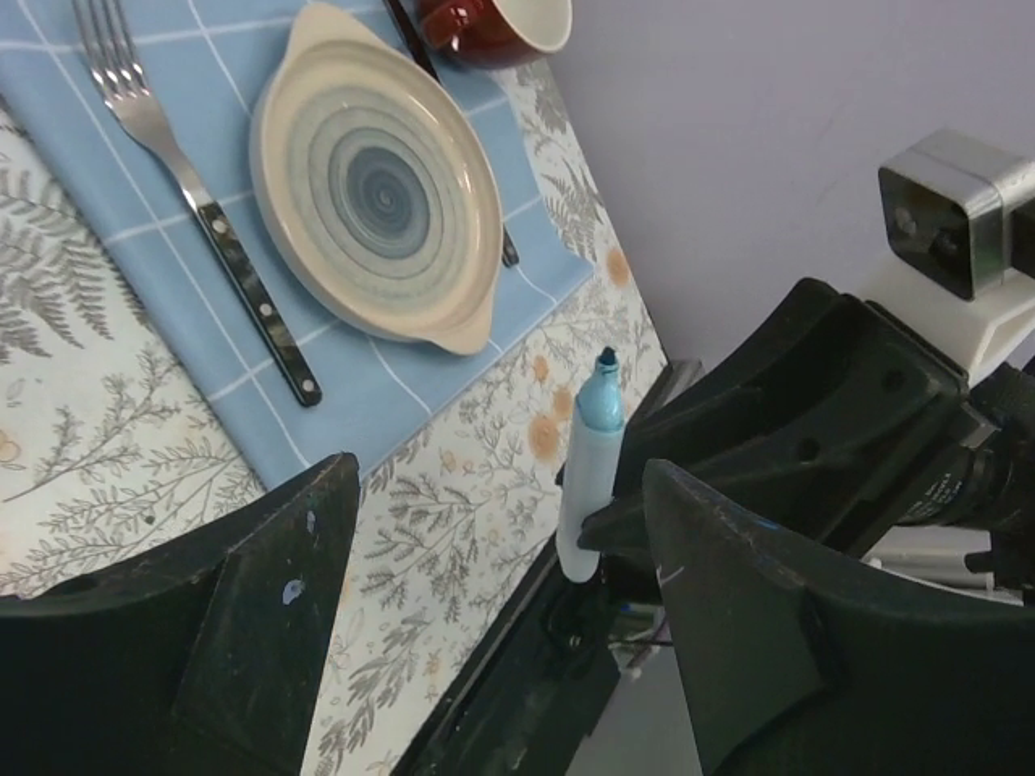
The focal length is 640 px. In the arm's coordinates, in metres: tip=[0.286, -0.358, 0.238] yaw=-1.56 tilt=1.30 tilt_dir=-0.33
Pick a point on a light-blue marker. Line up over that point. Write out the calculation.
Light-blue marker: pixel (599, 421)
Spot straight below the gripper: (138, 513)
Offset right in the picture ≈ 0.050 m
Offset up in the picture ≈ 0.020 m
Picture right, in the arm's axes = (cos(yaw), sin(yaw)) = (cos(-1.56), sin(-1.56)) = (0.011, -1.000)
Picture up, in the arm's axes = (-sin(yaw), cos(yaw)) = (1.000, 0.011)
Move = offset right * picture right + offset up * picture up = 0.050 * (0.011, -1.000) + 0.020 * (1.000, 0.011) = (0.021, -0.050) m
Target = tip + move = (0.286, -0.358) + (0.021, -0.050) = (0.307, -0.408) m
Distance to move = sqrt(0.021^2 + (-0.050)^2) = 0.054 m
Lined up already (within 0.02 m)? 0.054 >= 0.02, so no
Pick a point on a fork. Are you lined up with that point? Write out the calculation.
Fork: pixel (117, 68)
Spot straight below the gripper: (138, 513)
Offset right in the picture ≈ -0.045 m
Offset up in the picture ≈ 0.200 m
Picture right, in the arm's axes = (cos(yaw), sin(yaw)) = (cos(-1.56), sin(-1.56)) = (0.011, -1.000)
Picture up, in the arm's axes = (-sin(yaw), cos(yaw)) = (1.000, 0.011)
Move = offset right * picture right + offset up * picture up = -0.045 * (0.011, -1.000) + 0.200 * (1.000, 0.011) = (0.200, 0.047) m
Target = tip + move = (0.286, -0.358) + (0.200, 0.047) = (0.486, -0.311) m
Distance to move = sqrt(0.200^2 + 0.047^2) = 0.205 m
Lined up (within 0.02 m)? 0.205 >= 0.02, so no
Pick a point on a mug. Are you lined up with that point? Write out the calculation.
Mug: pixel (487, 33)
Spot straight below the gripper: (138, 513)
Offset right in the picture ≈ 0.137 m
Offset up in the picture ≈ 0.317 m
Picture right, in the arm's axes = (cos(yaw), sin(yaw)) = (cos(-1.56), sin(-1.56)) = (0.011, -1.000)
Picture up, in the arm's axes = (-sin(yaw), cos(yaw)) = (1.000, 0.011)
Move = offset right * picture right + offset up * picture up = 0.137 * (0.011, -1.000) + 0.317 * (1.000, 0.011) = (0.319, -0.134) m
Target = tip + move = (0.286, -0.358) + (0.319, -0.134) = (0.605, -0.492) m
Distance to move = sqrt(0.319^2 + (-0.134)^2) = 0.346 m
Lined up (within 0.02 m)? 0.346 >= 0.02, so no
